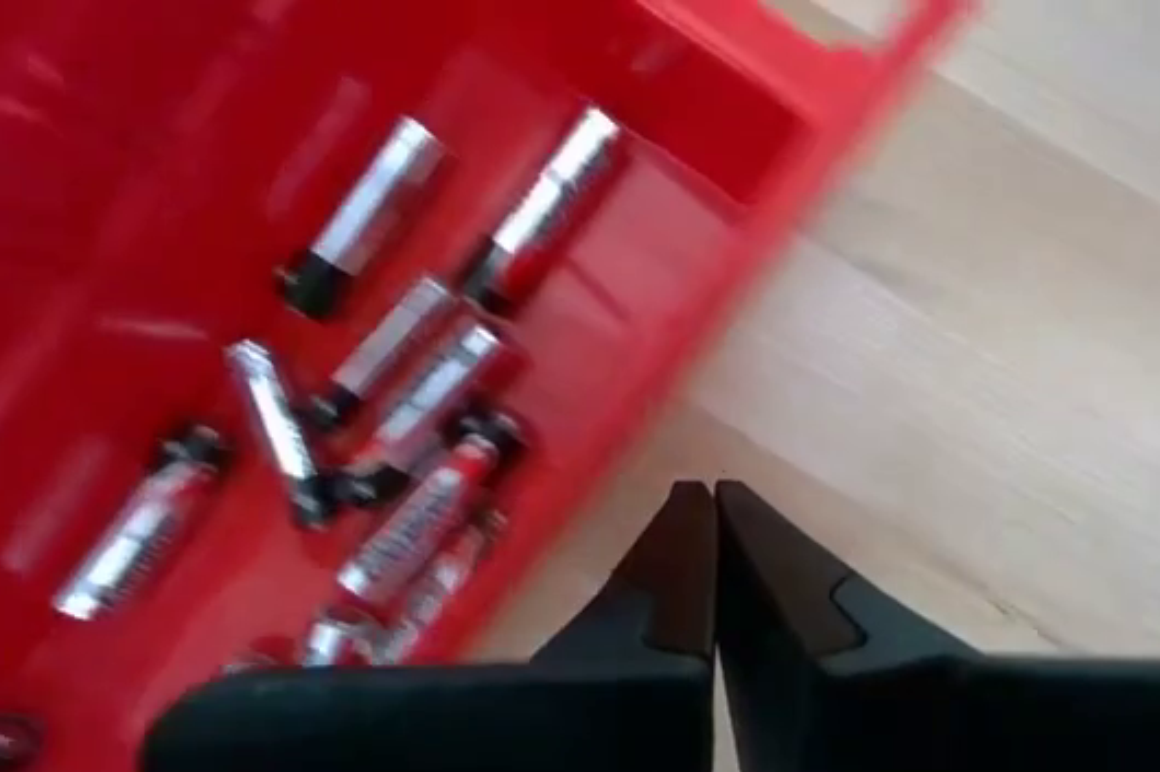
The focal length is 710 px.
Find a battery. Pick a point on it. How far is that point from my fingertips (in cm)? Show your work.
Where the fingertips would meet: pixel (718, 510), depth: about 10.9 cm
Battery: pixel (368, 219), depth: about 16.3 cm
Forward = object depth - fingertip depth = 16.3 - 10.9 = 5.4 cm
Right of the fingertips: about -7.5 cm
Down from the fingertips: about -5.8 cm
Distance = sqrt(forward^2 + right^2 + down^2) = sqrt(5.4^2 + (-7.5)^2 + (-5.8)^2) = 10.9 cm
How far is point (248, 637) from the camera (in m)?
0.169
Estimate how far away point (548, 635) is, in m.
0.168
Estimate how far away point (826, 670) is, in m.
0.060
